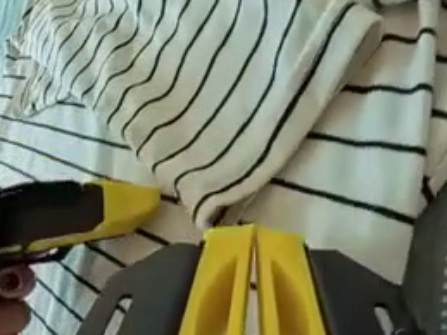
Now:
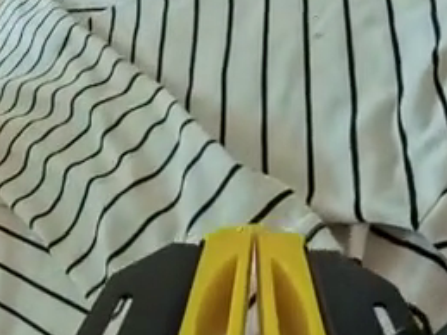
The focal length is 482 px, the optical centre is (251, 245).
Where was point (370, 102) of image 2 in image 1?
out of view
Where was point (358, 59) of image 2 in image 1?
out of view
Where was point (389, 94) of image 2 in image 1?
out of view
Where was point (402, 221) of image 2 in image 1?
out of view
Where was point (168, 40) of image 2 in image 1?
out of view
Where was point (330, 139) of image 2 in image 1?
out of view
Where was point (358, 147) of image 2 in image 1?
out of view
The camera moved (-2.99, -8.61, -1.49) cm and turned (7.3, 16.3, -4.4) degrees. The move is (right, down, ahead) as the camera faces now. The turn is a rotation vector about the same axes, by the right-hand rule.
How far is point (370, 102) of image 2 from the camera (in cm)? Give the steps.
Match in image 1: out of view, so can't triangulate
Depth ~ 31.3 cm
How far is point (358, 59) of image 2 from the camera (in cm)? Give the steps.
Match in image 1: out of view, so can't triangulate
Depth ~ 32.9 cm
